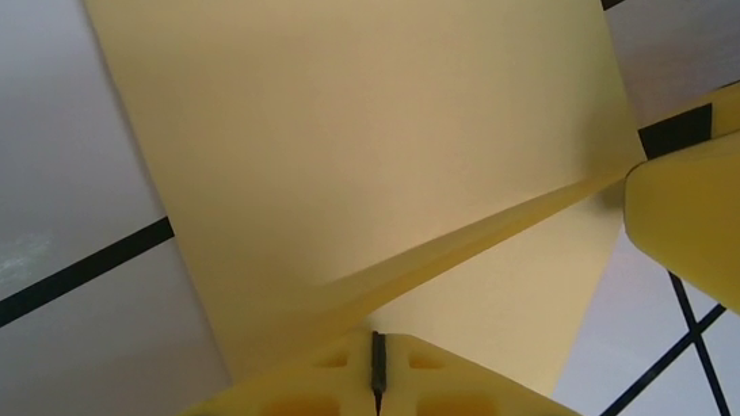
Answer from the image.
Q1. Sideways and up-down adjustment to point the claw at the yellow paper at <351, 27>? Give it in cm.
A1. left 0.6 cm and up 4.8 cm

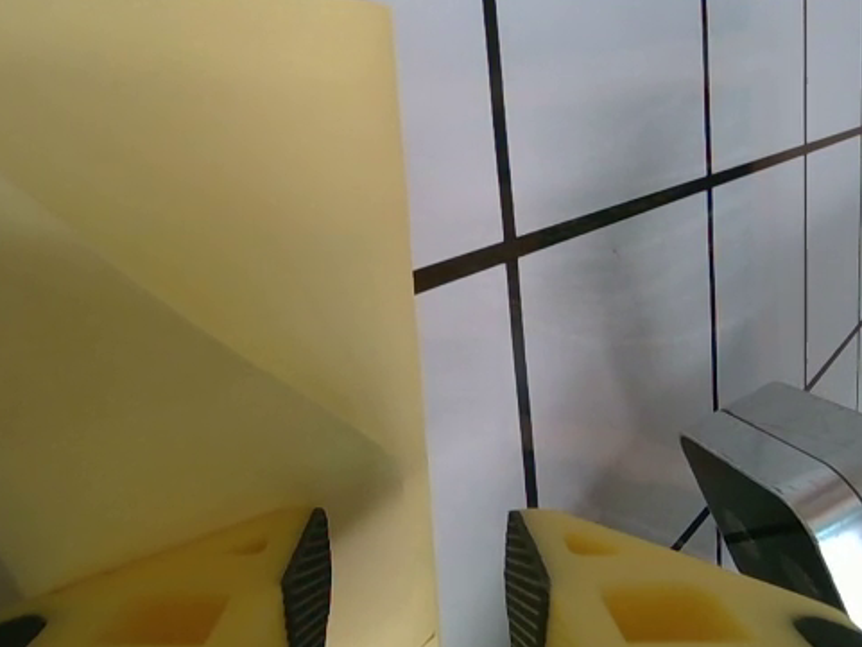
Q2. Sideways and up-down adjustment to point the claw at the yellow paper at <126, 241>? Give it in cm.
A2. left 3.2 cm and up 4.2 cm

